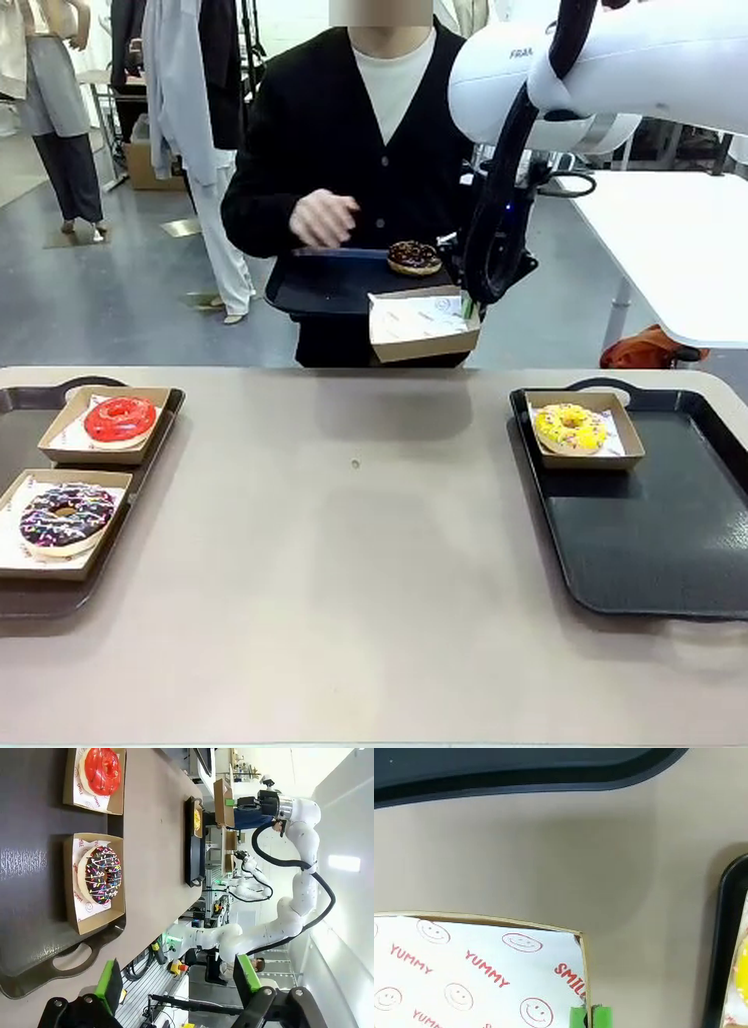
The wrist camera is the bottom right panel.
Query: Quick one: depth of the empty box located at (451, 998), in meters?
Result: 0.160 meters
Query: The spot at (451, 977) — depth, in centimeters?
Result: 15.6 centimeters
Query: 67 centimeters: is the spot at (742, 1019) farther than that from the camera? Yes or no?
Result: no
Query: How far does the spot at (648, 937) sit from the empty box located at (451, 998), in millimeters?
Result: 209 millimeters
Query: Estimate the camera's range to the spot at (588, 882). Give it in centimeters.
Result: 32.4 centimeters
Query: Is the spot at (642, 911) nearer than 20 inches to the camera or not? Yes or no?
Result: yes
